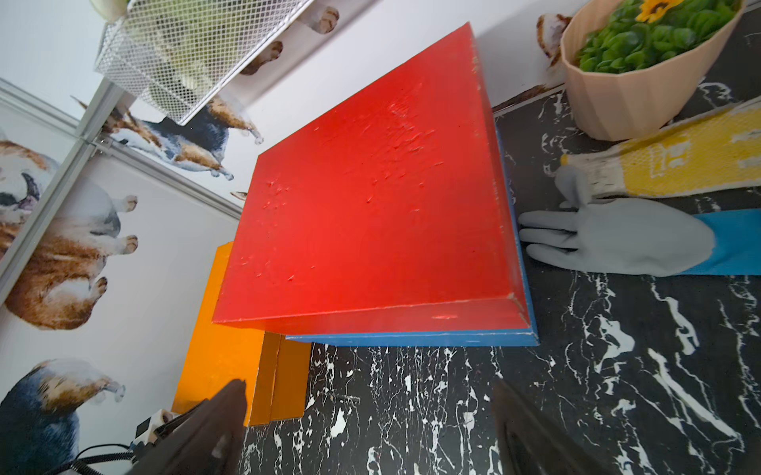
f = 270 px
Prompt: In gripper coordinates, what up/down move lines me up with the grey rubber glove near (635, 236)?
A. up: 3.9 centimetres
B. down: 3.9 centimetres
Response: B

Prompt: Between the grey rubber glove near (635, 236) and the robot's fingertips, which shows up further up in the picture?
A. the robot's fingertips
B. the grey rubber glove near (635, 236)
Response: B

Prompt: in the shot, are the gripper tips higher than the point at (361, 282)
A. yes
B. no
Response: B

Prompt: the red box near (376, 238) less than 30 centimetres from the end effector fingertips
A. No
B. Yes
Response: B

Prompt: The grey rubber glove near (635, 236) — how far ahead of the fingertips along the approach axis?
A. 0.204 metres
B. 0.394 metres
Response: A

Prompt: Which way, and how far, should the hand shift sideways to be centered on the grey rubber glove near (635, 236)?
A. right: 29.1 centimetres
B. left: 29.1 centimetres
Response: A

